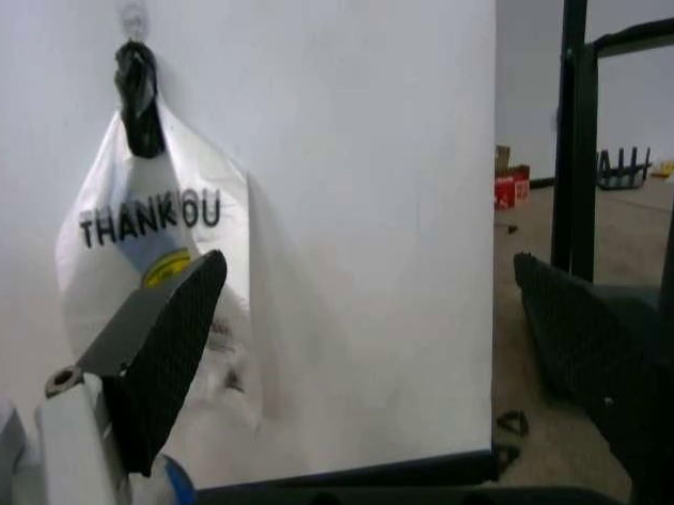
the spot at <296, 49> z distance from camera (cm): 49
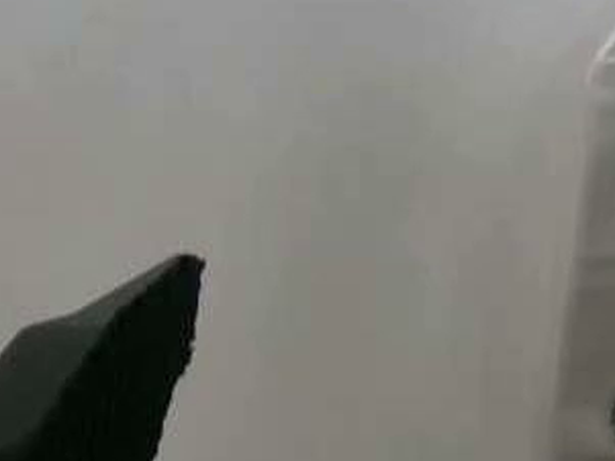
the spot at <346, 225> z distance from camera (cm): 46
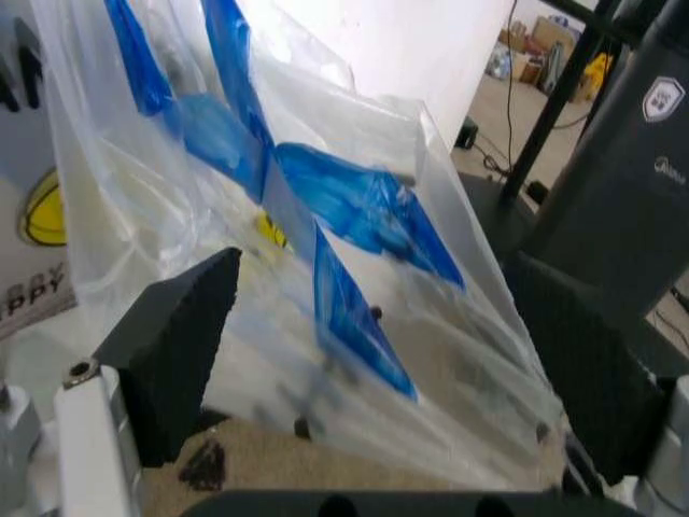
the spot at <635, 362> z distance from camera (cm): 8
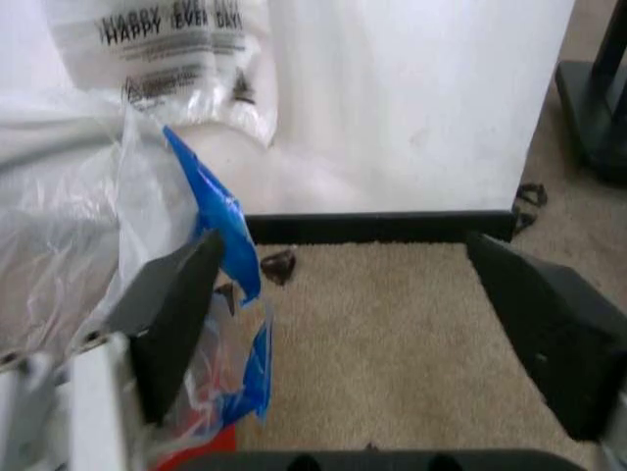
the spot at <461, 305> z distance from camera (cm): 50
